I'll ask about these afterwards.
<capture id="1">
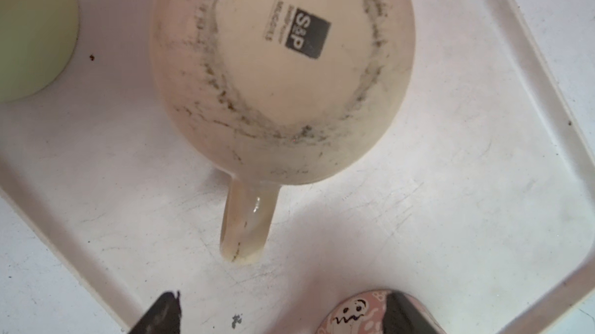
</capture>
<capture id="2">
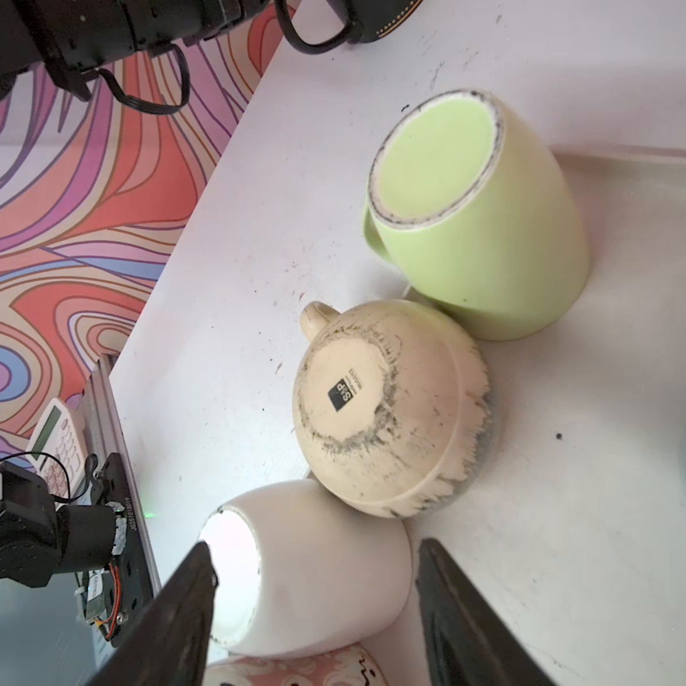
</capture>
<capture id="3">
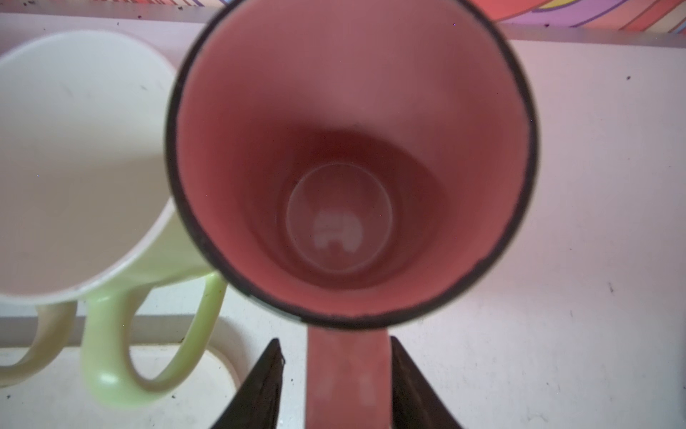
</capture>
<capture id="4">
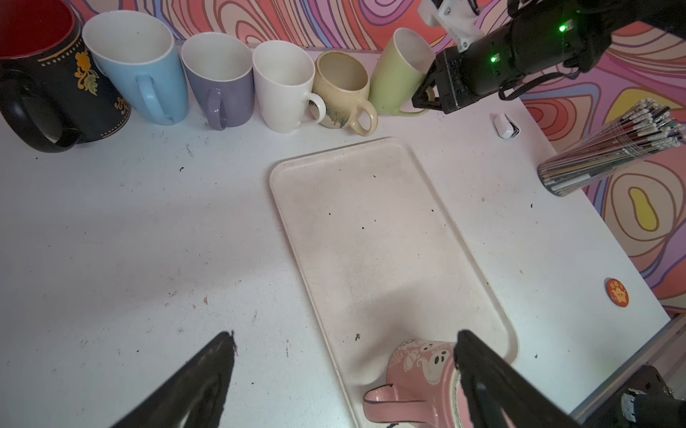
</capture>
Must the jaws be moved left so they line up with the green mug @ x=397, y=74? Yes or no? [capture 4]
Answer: no
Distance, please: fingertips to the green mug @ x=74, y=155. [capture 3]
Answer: 0.129 m
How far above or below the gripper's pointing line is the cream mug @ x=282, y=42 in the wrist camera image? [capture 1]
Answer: 0.066 m up
